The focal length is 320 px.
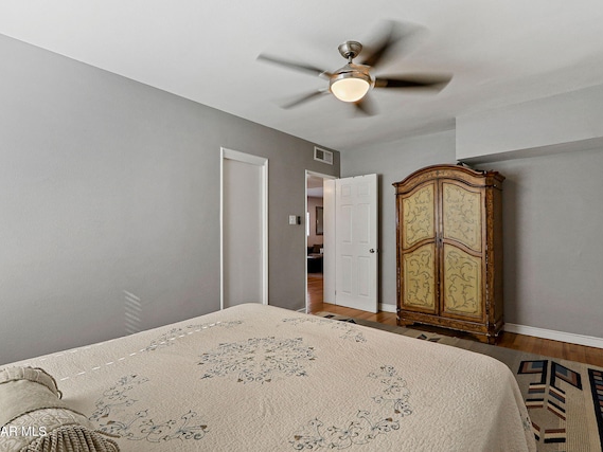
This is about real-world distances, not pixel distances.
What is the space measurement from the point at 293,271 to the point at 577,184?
3.34 metres

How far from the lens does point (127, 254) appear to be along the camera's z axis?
2736 mm

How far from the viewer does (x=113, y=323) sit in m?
2.65

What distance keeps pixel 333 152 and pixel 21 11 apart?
148 inches

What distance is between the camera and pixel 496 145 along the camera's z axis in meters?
3.30

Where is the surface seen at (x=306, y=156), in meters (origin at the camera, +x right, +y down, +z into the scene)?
(0.08, -0.99, 4.55)

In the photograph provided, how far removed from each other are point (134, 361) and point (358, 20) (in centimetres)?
220

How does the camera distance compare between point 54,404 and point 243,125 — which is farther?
point 243,125

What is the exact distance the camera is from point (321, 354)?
1.45 metres

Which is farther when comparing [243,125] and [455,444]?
[243,125]

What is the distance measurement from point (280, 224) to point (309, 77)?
194 cm

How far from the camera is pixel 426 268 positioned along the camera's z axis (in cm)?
371

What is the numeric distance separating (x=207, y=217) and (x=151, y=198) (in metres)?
0.60

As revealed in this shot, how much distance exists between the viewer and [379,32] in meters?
2.05

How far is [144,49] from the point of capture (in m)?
2.33

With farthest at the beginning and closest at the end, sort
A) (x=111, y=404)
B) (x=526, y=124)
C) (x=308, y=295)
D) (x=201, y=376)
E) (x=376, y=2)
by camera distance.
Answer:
(x=308, y=295) → (x=526, y=124) → (x=376, y=2) → (x=201, y=376) → (x=111, y=404)

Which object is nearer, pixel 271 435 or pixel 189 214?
pixel 271 435

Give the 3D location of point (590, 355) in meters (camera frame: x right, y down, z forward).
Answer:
(2.75, 1.23, 2.95)

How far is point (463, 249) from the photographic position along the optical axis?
3432mm

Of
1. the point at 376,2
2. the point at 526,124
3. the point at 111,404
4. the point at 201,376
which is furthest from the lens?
the point at 526,124

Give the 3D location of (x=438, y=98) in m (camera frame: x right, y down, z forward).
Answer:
(1.34, -1.24, 3.09)

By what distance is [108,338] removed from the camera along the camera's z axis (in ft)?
8.60

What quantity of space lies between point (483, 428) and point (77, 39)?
3.06m
